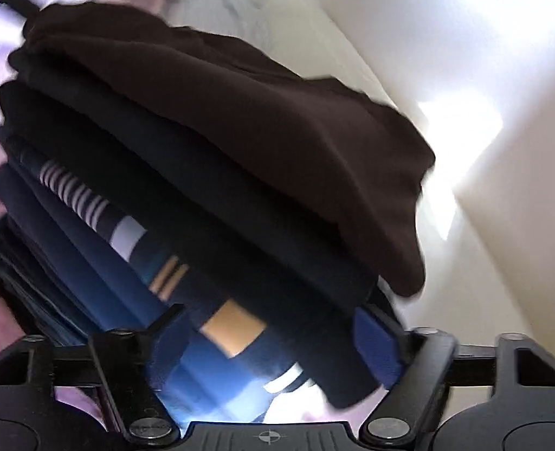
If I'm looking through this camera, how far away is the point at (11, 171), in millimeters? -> Approximately 273 millimeters.
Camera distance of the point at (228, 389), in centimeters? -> I'd say 26.1 centimeters.
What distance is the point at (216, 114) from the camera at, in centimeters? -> Roughly 17.7 centimeters from the viewpoint.
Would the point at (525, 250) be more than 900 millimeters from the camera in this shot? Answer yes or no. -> No
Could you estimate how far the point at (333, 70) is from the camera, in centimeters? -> The depth is 87.1 centimeters.
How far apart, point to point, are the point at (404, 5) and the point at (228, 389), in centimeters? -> Roughly 102.7 centimeters.
